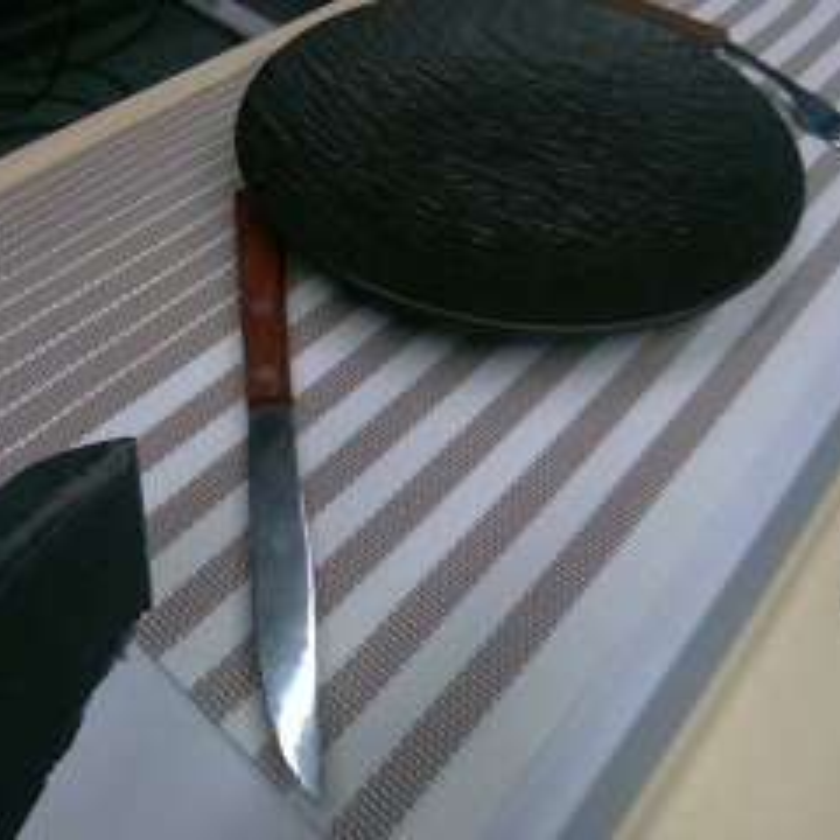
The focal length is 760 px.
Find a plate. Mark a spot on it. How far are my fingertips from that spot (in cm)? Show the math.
Where the fingertips would meet: pixel (494, 470), depth ≈ 11.4 cm
Plate: pixel (519, 166), depth ≈ 29.1 cm
Ahead = object depth − fingertip depth = 29.1 − 11.4 = 17.7 cm
Right of the fingertips ≈ 2.5 cm
Down from the fingertips ≈ -10.5 cm
Total distance = √(ahead² + right² + down²) = √(17.7² + 2.5² + (-10.5)²) = 20.7 cm
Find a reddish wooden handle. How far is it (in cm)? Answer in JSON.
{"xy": [264, 285], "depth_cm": 24.5}
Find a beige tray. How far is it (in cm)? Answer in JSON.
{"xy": [813, 754], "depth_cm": 17.6}
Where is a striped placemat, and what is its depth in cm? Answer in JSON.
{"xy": [526, 463], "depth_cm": 22.2}
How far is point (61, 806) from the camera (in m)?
0.165
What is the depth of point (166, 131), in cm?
31.3
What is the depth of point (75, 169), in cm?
29.8
